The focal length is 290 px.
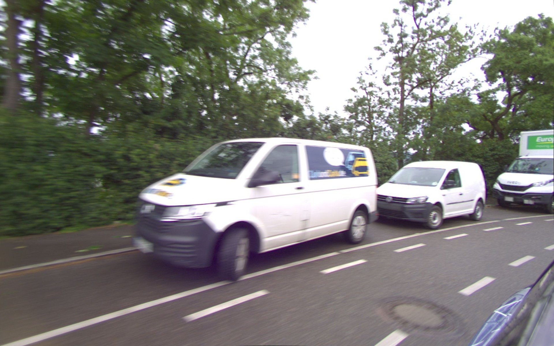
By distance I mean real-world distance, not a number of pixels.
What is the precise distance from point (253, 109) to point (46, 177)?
239 inches

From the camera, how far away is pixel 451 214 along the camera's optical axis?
25.7ft

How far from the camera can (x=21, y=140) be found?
5392 millimetres

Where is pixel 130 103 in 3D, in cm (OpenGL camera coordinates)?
(-362, 160, -724)

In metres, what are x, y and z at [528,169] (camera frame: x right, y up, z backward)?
(10.54, 0.00, -11.82)

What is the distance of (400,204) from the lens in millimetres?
7360

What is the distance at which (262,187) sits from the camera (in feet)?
13.1

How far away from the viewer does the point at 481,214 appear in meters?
9.03

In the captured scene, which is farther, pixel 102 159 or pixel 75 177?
pixel 102 159

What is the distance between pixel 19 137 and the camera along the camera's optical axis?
17.4ft

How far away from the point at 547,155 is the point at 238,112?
1263 centimetres

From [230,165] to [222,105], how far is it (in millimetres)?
6132

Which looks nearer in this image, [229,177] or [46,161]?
[229,177]

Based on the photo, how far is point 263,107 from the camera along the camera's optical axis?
36.7 feet

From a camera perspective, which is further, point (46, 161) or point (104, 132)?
point (104, 132)

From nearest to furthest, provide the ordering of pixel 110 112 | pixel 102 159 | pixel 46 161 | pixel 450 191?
pixel 46 161, pixel 102 159, pixel 450 191, pixel 110 112

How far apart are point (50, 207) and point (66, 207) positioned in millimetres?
276

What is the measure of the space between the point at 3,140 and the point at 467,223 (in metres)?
11.2

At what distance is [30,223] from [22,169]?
3.25ft

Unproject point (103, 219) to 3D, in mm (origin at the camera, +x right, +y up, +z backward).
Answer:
(-3827, -1071, -6438)

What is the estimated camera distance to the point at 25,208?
17.6 ft

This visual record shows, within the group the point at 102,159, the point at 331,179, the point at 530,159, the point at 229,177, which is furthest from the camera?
the point at 530,159

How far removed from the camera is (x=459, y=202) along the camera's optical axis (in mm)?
8024
